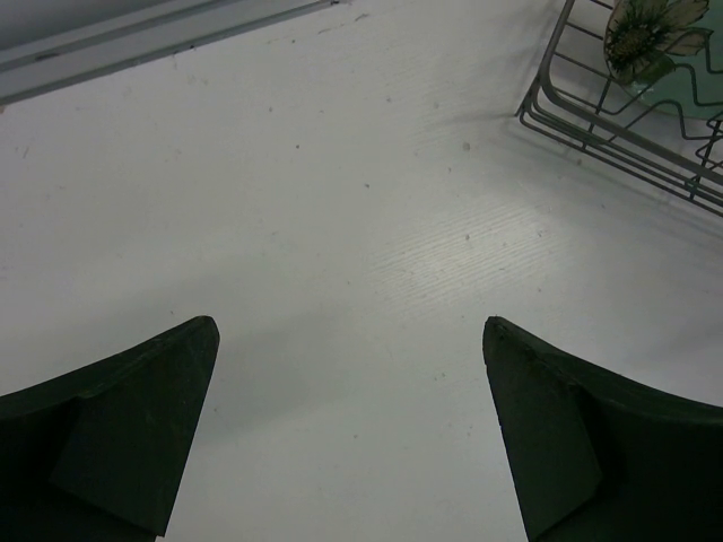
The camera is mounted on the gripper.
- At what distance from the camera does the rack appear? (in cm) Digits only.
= 40.2
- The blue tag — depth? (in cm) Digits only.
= not in the image
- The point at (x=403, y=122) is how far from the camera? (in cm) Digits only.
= 39.2
